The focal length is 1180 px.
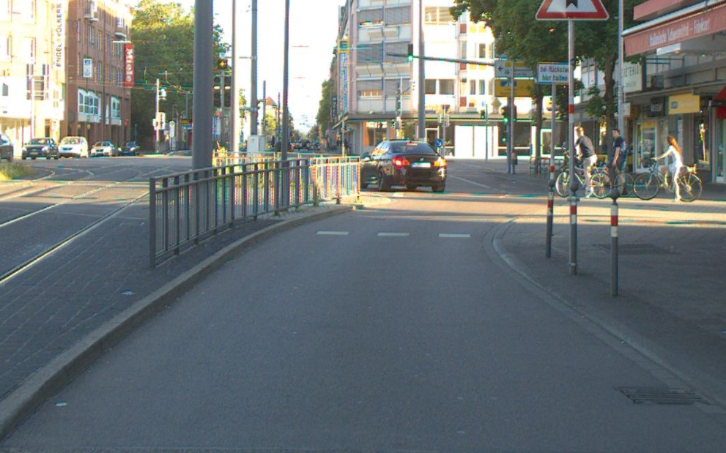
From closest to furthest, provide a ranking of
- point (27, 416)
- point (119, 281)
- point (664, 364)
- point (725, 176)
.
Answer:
point (27, 416), point (664, 364), point (119, 281), point (725, 176)

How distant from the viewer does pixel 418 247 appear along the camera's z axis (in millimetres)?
17500

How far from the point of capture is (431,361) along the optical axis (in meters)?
8.43

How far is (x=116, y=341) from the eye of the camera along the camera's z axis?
8791 millimetres

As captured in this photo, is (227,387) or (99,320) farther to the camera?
(99,320)

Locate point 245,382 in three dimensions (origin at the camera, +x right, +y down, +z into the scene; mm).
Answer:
(-757, 950, 7679)

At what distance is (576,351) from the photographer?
8.90 metres

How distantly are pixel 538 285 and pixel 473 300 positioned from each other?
1685 mm

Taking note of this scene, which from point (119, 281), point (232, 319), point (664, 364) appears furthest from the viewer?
point (119, 281)

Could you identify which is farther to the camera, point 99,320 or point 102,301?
point 102,301

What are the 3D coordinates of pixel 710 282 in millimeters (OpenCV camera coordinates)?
(3724, 569, 12767)

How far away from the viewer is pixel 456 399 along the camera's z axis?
722 cm

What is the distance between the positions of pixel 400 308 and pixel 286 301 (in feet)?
3.72

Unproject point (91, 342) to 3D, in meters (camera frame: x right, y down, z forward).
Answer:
(-1.90, 0.77, 8.34)

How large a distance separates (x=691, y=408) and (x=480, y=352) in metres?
1.99

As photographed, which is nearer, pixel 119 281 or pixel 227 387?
pixel 227 387

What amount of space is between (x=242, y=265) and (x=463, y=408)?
7.79 metres

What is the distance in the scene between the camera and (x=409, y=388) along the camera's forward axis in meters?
7.47

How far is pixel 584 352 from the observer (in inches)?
346

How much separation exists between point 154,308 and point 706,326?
465 centimetres

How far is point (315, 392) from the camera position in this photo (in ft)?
24.5

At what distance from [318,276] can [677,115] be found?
121 feet

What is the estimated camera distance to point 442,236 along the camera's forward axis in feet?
63.3
